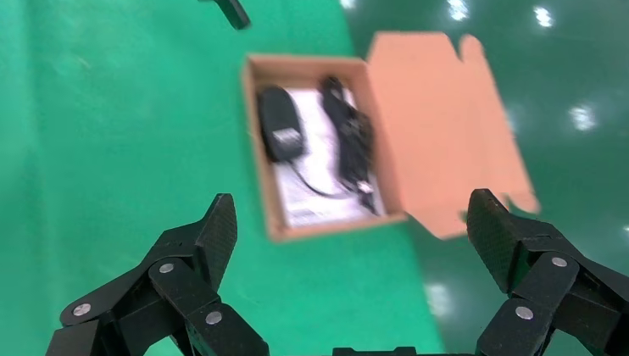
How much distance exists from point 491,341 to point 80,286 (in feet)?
1.386

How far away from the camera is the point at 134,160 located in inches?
17.29

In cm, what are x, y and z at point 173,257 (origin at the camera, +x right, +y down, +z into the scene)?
(-4.0, 2.3, 10.7)

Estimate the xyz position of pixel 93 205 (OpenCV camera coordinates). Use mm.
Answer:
(-241, 30, 409)

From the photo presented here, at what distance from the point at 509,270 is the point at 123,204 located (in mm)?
411

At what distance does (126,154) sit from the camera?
1.437 ft

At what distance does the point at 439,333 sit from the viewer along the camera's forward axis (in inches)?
19.17

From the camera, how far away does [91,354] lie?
7.6cm

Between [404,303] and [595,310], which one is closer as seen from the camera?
[595,310]

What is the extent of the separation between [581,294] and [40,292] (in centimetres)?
45.8

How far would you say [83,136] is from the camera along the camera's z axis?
0.429 metres

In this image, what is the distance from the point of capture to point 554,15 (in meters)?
0.746

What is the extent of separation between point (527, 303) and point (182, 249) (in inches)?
3.63

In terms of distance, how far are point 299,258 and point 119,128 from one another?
26.7cm

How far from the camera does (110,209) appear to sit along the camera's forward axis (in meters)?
0.414

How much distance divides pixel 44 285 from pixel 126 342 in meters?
0.373

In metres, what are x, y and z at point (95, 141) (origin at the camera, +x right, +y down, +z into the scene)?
(-0.251, -0.042, 0.432)

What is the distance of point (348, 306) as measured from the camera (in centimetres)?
46.9

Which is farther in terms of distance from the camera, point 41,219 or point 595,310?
point 41,219

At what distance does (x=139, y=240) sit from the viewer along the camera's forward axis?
41.3cm

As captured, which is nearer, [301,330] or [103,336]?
[103,336]
